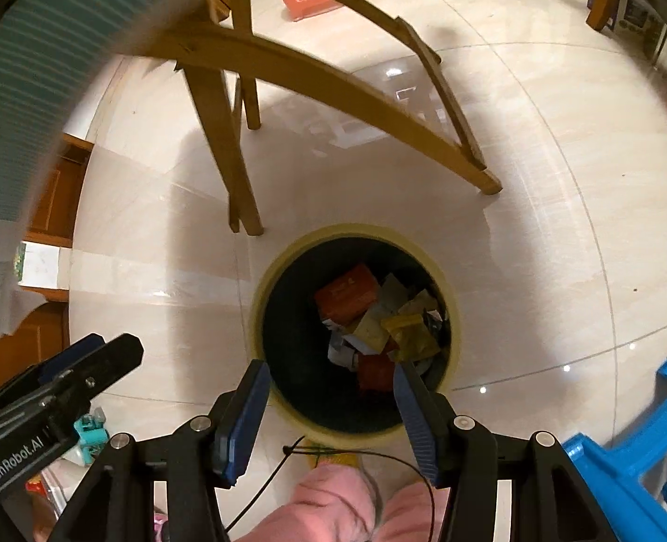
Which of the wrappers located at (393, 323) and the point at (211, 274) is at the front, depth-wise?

The wrappers located at (393, 323)

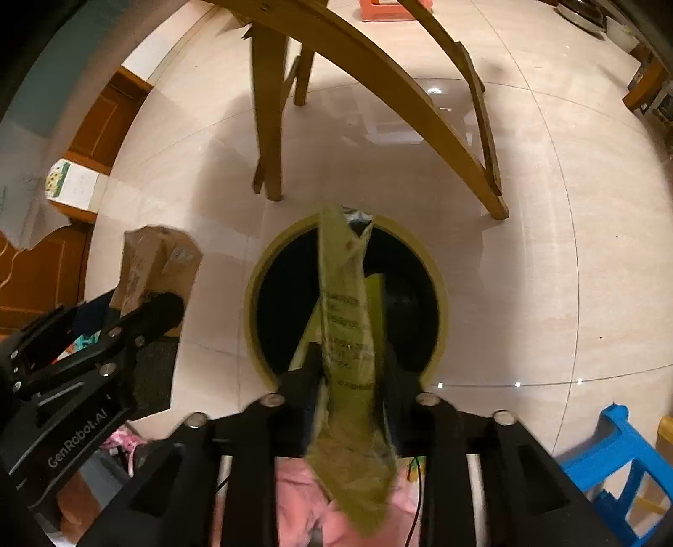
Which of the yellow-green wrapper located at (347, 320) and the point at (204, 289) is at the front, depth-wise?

The yellow-green wrapper located at (347, 320)

